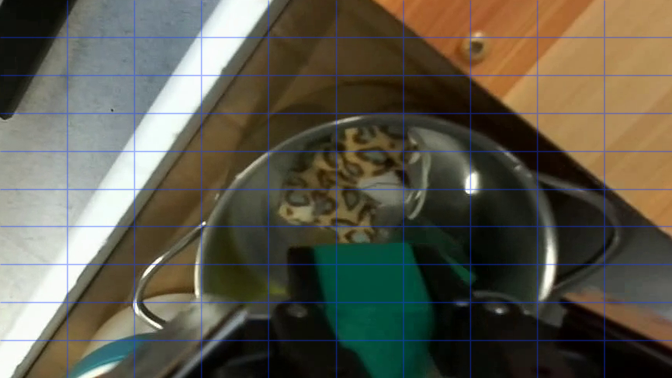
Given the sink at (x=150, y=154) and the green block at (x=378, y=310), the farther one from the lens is the sink.
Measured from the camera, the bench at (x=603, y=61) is fifteen centimetres away.
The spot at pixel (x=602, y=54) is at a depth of fifteen centimetres.
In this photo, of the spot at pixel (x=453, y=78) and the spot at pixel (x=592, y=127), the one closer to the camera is the spot at pixel (x=592, y=127).
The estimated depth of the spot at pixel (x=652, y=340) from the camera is eleven centimetres.
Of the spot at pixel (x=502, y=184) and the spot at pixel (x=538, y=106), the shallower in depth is the spot at pixel (x=538, y=106).
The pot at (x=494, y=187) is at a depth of twenty-three centimetres.
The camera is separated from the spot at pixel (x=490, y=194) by twenty-three centimetres.
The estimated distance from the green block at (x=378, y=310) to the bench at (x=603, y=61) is eight centimetres.
